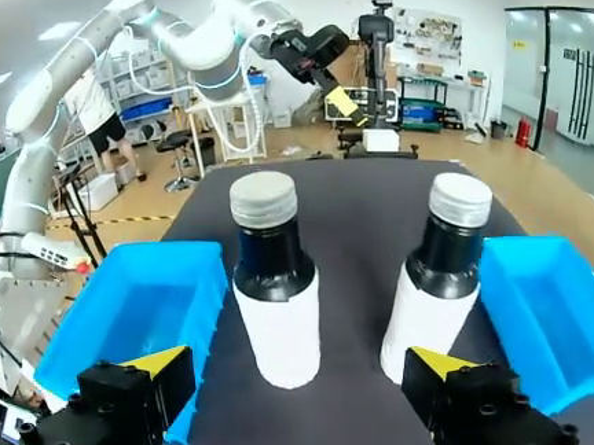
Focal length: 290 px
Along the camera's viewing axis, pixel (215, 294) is 32.5 cm out.
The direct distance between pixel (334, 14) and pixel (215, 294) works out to 433.1 cm.
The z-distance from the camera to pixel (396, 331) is 22.1 cm.
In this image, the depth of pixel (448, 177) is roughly 16.8 cm.
